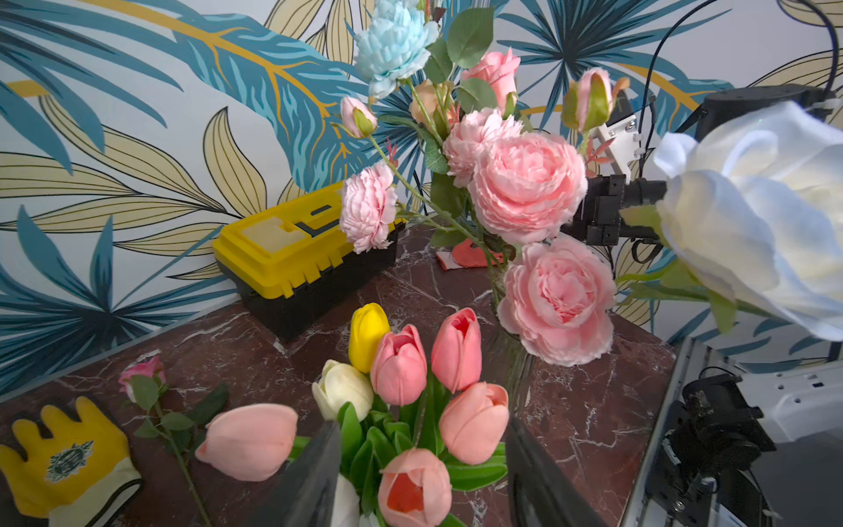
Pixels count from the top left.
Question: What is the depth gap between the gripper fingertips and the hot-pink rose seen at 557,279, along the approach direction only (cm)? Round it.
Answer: 10 cm

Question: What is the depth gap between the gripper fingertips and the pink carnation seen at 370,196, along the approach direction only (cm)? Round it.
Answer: 18 cm

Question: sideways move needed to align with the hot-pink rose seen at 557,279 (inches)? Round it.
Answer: 3 in right

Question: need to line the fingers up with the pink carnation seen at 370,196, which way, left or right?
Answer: Left

